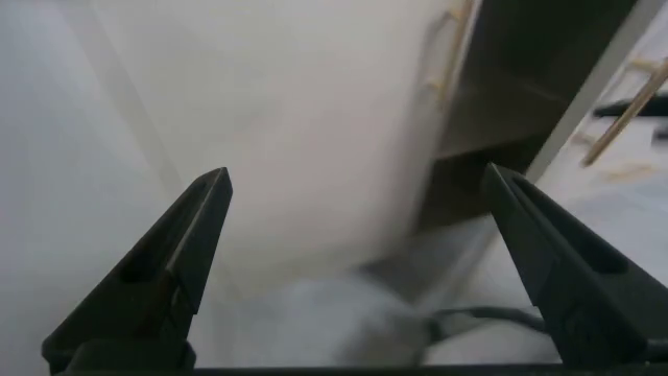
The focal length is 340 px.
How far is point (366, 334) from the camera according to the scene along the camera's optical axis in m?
0.776

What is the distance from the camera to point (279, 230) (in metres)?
0.564

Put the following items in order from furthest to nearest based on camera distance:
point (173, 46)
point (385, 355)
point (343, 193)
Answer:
point (385, 355)
point (343, 193)
point (173, 46)

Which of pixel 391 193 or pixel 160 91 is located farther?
pixel 391 193

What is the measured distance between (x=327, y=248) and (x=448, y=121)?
13.02 inches

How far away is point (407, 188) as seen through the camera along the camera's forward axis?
24.01 inches

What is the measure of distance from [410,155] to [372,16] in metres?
0.246

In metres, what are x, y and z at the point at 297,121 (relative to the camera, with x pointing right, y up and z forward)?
(-0.041, 0.083, 0.396)

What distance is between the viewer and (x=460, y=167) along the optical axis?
2.075ft

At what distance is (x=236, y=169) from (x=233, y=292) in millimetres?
376

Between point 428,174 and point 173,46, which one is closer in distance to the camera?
point 173,46

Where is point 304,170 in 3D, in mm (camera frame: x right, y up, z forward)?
(-39, 31, 469)

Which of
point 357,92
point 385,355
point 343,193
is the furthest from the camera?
point 385,355

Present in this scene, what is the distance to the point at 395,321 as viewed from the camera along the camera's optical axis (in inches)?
31.34

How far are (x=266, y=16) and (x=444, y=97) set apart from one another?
0.860ft

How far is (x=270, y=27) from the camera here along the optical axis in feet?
0.994

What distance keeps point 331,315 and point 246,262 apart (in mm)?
288

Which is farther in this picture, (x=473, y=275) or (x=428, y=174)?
(x=473, y=275)

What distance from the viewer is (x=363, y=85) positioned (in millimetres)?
390

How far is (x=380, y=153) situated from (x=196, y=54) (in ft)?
0.926

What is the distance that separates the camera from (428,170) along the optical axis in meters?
0.591

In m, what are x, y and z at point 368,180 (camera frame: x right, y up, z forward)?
(0.057, 0.020, 0.541)

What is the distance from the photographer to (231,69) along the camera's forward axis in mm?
319
